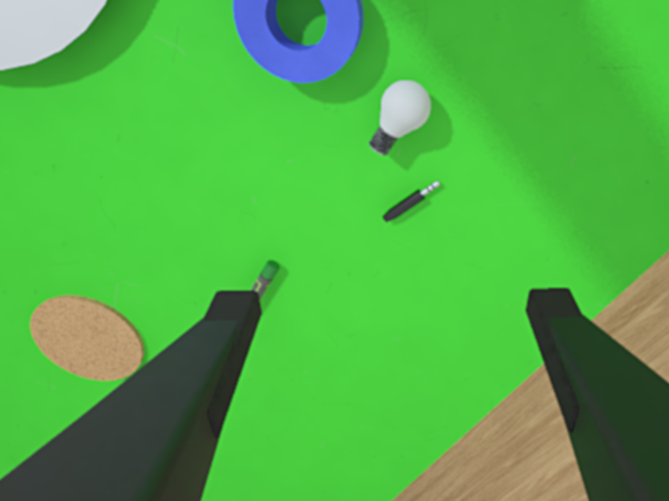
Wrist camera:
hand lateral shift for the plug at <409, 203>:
Right 0.4 inches.
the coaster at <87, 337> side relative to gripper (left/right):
Left.
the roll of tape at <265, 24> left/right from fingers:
Left 2.6 inches.
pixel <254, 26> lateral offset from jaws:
Left 2.8 inches.
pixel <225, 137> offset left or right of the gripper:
Left 4.2 inches.
